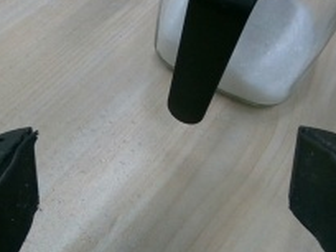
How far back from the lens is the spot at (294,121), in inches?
Estimated at 7.0 in.
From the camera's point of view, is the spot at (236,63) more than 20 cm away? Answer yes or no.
No
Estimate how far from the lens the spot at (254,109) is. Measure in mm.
The depth is 178 mm.
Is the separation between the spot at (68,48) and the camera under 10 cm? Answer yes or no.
No
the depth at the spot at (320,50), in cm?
15.0 cm from the camera.
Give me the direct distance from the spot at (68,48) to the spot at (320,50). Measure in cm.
About 11.8 cm, straight-line.
